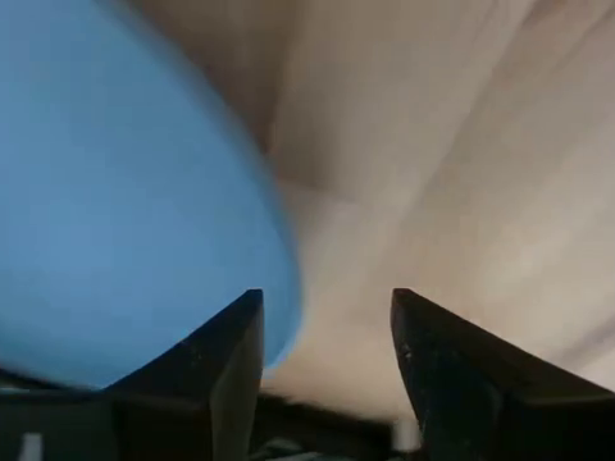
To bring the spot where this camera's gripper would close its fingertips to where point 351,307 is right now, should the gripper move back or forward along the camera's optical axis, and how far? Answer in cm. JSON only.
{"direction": "forward", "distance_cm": 5.9}

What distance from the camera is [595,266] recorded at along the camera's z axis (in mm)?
130

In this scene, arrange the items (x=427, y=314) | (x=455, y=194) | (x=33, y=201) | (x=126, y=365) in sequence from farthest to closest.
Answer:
1. (x=126, y=365)
2. (x=33, y=201)
3. (x=455, y=194)
4. (x=427, y=314)

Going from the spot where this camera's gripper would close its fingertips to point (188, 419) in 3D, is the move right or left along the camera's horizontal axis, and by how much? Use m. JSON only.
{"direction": "left", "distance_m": 0.021}

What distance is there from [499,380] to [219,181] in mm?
89

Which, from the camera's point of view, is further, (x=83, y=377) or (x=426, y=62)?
(x=83, y=377)

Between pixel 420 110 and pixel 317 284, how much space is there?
8.1cm

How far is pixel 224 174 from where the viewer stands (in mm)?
119

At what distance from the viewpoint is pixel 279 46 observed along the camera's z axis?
0.308 ft

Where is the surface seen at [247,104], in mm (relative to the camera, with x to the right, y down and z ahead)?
(-15, -33, 106)

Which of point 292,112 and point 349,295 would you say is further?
point 349,295

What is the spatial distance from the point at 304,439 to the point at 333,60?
21.2 cm

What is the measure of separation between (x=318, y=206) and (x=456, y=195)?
0.041 metres

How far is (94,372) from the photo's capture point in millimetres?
214

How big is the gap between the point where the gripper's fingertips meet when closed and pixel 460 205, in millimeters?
47

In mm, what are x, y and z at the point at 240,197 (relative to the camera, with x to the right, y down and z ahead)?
(-21, -10, 125)

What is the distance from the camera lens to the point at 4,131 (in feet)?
0.391

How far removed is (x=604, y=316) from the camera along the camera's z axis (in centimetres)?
14.8

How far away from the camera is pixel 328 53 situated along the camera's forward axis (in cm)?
9.4

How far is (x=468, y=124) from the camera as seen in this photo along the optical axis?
101 millimetres

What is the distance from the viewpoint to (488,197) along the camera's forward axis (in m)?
0.117

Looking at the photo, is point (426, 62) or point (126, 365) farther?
point (126, 365)

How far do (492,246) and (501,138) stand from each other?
1.59 inches

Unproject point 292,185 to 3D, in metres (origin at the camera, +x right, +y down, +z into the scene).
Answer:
(-0.005, -0.014, 0.124)

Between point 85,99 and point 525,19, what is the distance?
0.346ft

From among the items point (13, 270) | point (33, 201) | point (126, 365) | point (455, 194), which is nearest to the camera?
point (455, 194)

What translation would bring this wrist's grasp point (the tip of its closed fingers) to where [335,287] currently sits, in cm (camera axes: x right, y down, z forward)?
(0.4, 0.3, 5.0)
